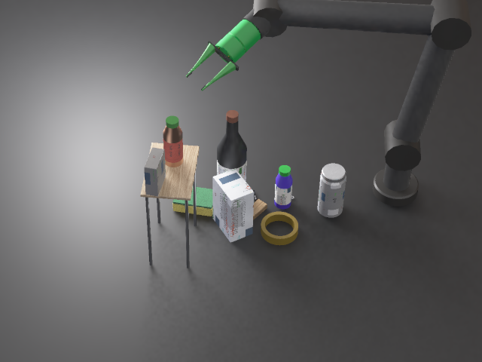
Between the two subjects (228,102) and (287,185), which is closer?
(287,185)

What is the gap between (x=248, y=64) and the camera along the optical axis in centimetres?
333.1

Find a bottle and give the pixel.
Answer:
(283, 188)

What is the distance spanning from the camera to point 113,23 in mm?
3465

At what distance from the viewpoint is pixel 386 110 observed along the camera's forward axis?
319.1 centimetres

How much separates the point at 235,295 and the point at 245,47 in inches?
24.29

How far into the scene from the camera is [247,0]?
356.7 cm

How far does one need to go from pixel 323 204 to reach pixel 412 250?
10.07 inches

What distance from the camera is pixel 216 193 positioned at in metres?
2.78

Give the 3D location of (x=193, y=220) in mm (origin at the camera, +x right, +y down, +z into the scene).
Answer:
(-121, 102, 2837)

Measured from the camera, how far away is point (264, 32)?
2.78m

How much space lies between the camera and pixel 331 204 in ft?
9.32

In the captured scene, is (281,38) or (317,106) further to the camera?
(281,38)

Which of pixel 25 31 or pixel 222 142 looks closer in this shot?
pixel 222 142

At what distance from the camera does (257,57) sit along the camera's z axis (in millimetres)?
3355

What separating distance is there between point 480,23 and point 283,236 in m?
1.16

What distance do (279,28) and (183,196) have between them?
1.756 feet

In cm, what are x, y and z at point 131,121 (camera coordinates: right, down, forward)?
(-31.2, -17.0, 313.9)
